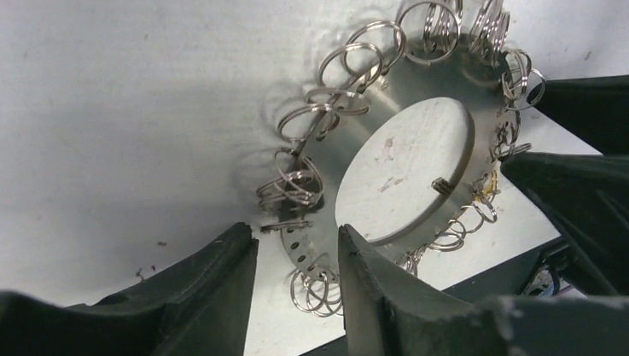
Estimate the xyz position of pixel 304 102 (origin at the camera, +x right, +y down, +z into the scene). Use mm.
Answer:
(-4, -27, 133)

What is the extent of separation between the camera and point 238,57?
0.111 meters

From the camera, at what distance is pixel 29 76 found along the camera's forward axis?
0.086m

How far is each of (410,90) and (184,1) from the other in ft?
0.313

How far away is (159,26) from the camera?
96mm

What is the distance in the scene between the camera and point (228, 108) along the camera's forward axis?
11.8 centimetres

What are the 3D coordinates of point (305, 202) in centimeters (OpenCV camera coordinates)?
(-0.4, 1.0, 15.4)

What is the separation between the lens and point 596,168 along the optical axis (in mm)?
147

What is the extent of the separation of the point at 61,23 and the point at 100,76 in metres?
0.014

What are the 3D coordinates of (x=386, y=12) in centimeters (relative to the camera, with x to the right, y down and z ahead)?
(2.5, -5.8, 13.1)

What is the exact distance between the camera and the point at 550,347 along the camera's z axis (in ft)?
0.099

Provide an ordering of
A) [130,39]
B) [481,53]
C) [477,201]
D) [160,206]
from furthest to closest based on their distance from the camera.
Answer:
[477,201] → [481,53] → [160,206] → [130,39]

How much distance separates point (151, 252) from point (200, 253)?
0.124 feet

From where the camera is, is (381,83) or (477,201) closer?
(381,83)

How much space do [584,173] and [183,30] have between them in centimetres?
15.7

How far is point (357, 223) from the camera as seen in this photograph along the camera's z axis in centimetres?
18.9

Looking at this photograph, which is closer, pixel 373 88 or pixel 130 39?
pixel 130 39

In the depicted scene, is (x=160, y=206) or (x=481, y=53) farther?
(x=481, y=53)

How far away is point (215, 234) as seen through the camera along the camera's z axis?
14.3cm

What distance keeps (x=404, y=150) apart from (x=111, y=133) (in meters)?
0.126

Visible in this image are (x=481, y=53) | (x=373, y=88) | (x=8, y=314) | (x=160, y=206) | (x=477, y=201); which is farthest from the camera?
(x=477, y=201)

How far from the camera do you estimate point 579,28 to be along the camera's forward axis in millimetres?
204

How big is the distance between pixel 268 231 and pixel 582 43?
0.682 ft
